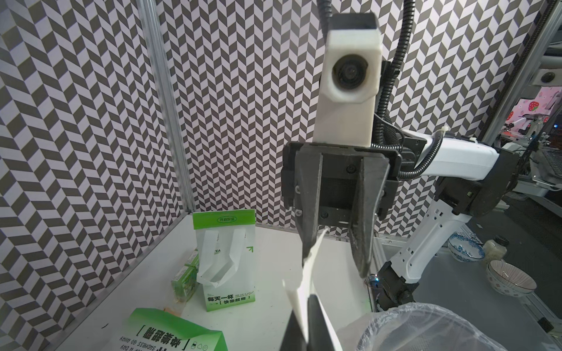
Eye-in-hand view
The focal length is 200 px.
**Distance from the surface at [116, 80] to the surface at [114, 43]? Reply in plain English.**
That's roughly 74 millimeters.

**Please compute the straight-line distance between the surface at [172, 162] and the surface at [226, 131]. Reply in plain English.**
Close to 215 millimeters.

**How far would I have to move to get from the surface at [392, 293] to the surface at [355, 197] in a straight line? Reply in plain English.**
Best guess: 448 millimeters.

